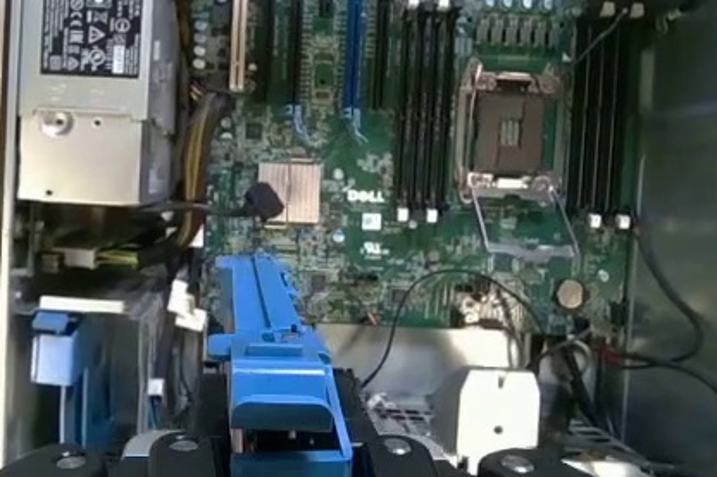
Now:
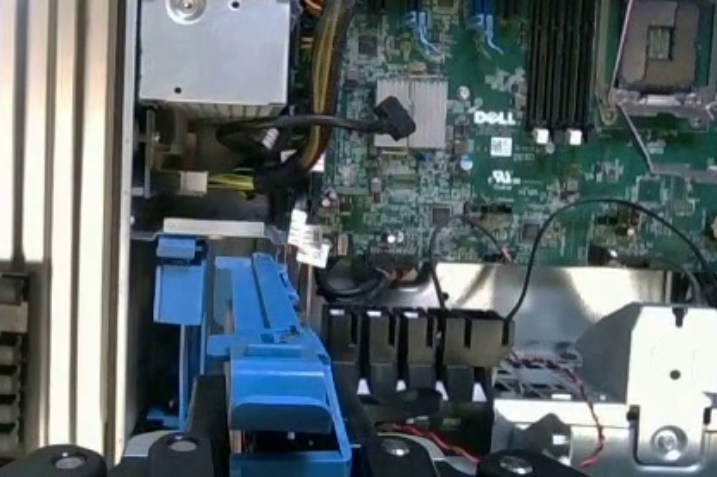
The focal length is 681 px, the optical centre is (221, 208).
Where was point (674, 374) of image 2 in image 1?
[498, 429]
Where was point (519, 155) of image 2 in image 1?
[388, 229]
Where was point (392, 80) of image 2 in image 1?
[274, 162]
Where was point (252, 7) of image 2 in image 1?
[111, 125]
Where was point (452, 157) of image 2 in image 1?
[328, 230]
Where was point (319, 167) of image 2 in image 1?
[197, 243]
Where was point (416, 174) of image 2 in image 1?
[296, 245]
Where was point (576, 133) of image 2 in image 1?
[432, 212]
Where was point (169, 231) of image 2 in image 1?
[45, 307]
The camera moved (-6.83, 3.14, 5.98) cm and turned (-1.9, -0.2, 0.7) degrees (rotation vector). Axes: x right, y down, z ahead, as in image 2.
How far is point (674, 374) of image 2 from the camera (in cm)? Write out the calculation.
In image 1: (498, 429)
Lens distortion: small
With the camera's turn undone = (498, 429) rotated by (1.9, 0.2, -0.7) degrees = (500, 401)
Shift in x = 500 − 674 = -174 px
Pixels from centre = 500 − 221 = 279 px
Depth = (focal length × move right − pixels from centre × move ahead) / shift = (681 × (-6.83) − 279 × 5.98) / (-174) = (-4651.23 − 1668.42) / (-174) = -6319.65 / (-174) = 36.3 cm
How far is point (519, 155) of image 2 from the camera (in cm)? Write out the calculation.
In image 1: (388, 229)
Lens distortion: small
With the camera's turn undone = (388, 229) rotated by (1.9, 0.2, -0.7) degrees = (391, 204)
Shift in x = 391 − 519 = -128 px
Pixels from centre = 391 − 221 = 170 px
Depth = (focal length × move right − pixels from centre × move ahead) / shift = (681 × (-6.83) − 170 × 5.98) / (-128) = (-4651.23 − 1016.6) / (-128) = -5667.83 / (-128) = 44.3 cm
